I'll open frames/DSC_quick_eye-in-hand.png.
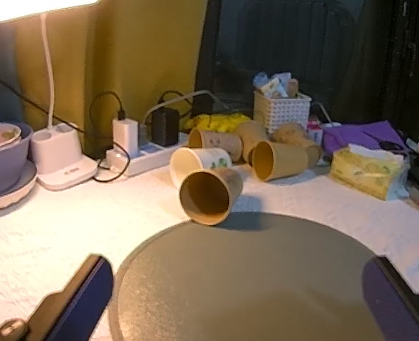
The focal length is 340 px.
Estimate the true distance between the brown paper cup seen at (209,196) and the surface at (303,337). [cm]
Approximately 23.8 centimeters
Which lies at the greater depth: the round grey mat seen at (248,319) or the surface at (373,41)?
The surface at (373,41)
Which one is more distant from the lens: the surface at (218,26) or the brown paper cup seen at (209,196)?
The surface at (218,26)
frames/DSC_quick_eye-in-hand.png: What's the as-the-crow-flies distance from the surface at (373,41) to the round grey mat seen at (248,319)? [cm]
Approximately 120.1 centimeters
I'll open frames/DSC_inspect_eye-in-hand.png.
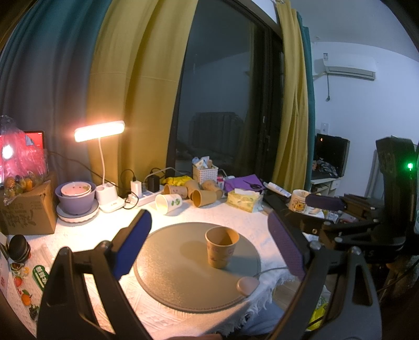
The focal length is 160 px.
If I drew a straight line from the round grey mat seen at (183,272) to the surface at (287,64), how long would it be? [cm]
Approximately 146.3 centimeters
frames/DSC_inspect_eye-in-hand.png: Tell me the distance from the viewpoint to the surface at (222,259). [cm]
Approximately 30.6 centimeters
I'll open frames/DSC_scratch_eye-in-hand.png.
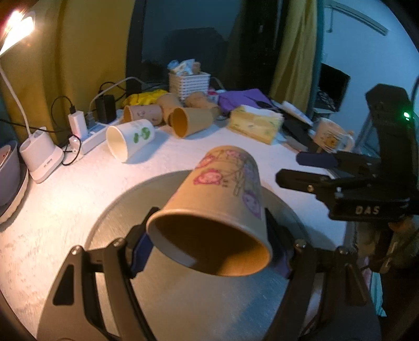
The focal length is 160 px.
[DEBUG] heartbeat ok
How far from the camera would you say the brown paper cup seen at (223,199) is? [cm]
Approximately 6.9 centimeters
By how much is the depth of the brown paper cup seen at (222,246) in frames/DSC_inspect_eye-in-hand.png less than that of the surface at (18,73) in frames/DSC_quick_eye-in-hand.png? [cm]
18.3 centimeters
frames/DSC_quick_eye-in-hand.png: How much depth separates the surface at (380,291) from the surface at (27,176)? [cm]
Approximately 38.0 centimeters
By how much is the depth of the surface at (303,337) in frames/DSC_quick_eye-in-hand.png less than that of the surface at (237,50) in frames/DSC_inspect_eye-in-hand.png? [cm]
68.7 centimeters
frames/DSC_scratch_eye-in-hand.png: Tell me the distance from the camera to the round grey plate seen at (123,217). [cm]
Approximately 19.0 centimeters
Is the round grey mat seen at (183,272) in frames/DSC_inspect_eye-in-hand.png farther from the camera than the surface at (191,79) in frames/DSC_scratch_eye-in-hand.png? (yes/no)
No
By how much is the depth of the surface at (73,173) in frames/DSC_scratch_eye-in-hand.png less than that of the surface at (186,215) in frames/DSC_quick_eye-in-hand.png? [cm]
20.8 centimeters
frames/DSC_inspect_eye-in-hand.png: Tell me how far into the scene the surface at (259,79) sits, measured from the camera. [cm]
Approximately 116.8 centimeters
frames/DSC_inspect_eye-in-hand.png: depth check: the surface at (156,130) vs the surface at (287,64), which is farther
The surface at (287,64)
